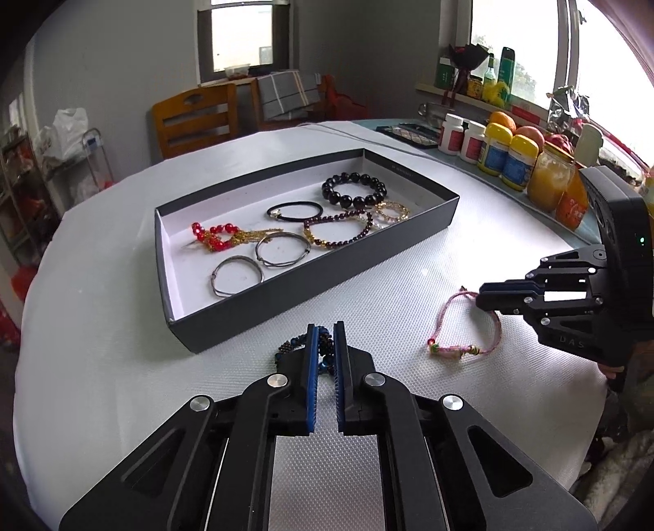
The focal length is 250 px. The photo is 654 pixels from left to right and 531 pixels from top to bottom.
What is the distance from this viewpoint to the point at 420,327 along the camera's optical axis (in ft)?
0.580

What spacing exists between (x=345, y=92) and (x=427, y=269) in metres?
1.356

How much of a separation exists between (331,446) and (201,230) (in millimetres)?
220

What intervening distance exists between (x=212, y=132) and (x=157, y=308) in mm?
1145

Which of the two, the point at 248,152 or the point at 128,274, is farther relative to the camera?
the point at 248,152

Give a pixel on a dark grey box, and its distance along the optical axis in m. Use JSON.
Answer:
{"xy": [311, 282], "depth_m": 0.180}

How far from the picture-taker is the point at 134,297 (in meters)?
0.188

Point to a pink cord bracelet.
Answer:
(462, 327)

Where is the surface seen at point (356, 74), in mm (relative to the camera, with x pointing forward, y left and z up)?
(1080, -164, 1088)

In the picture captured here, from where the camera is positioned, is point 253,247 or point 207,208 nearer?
point 253,247

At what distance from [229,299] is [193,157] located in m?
0.459

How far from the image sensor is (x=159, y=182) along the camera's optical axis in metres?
0.368

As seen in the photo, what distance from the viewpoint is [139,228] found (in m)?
0.268

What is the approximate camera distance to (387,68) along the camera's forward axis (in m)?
0.922

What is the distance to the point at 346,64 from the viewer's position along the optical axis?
106.6cm

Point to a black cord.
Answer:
[295, 213]

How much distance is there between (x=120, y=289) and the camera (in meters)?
0.194

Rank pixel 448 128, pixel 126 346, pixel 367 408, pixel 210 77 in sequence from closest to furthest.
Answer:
1. pixel 367 408
2. pixel 126 346
3. pixel 448 128
4. pixel 210 77

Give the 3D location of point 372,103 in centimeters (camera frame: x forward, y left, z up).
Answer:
(109.9, -24.3, 87.5)

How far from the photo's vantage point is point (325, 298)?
19.6cm
